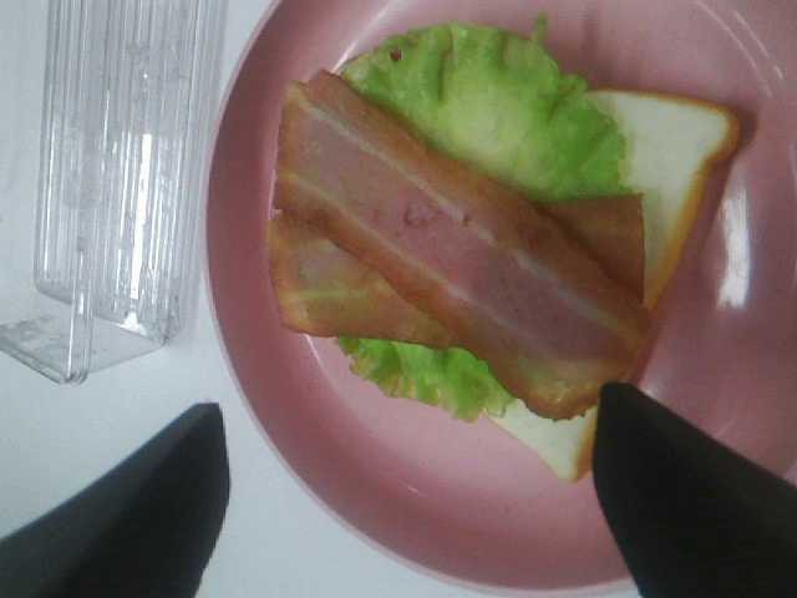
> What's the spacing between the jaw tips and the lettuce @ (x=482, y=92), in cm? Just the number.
10.3
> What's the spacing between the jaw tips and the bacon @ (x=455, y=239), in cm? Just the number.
7.3
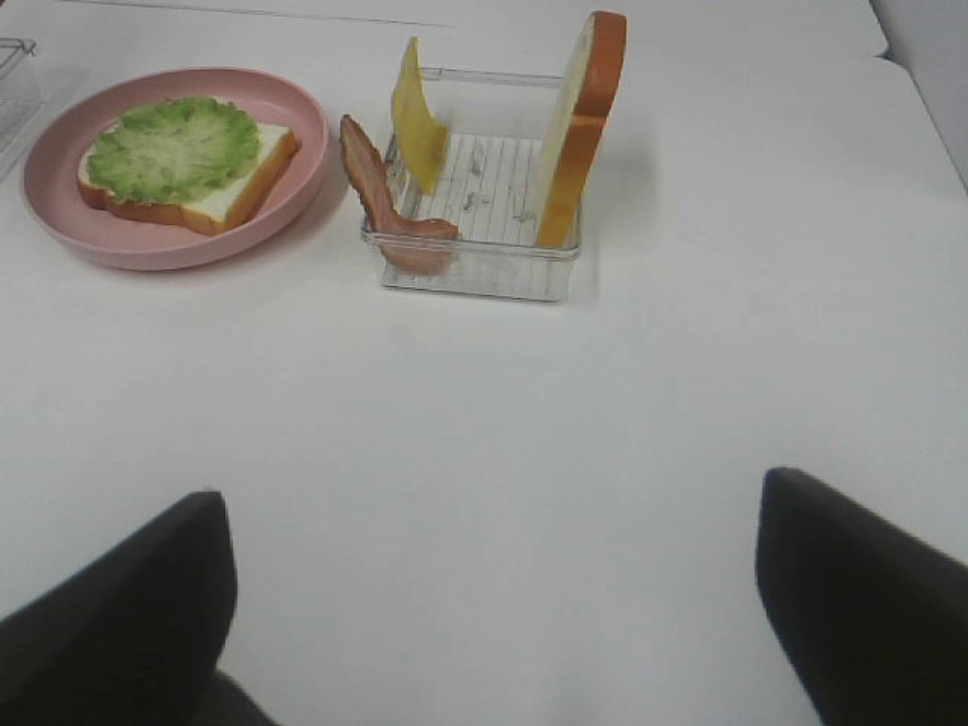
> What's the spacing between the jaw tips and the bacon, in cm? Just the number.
36.2
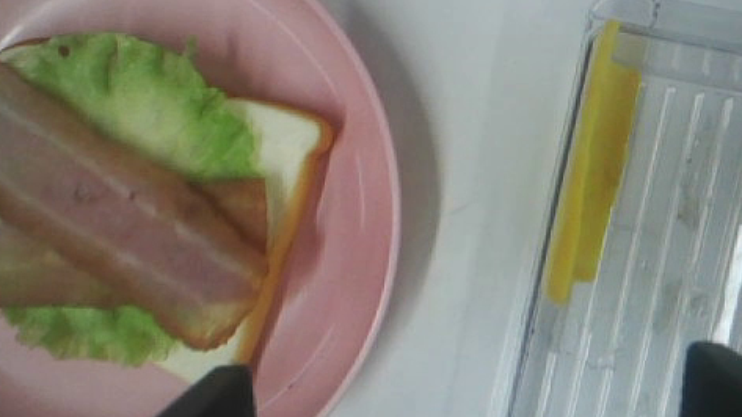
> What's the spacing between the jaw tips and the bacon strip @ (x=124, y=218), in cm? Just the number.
19.5
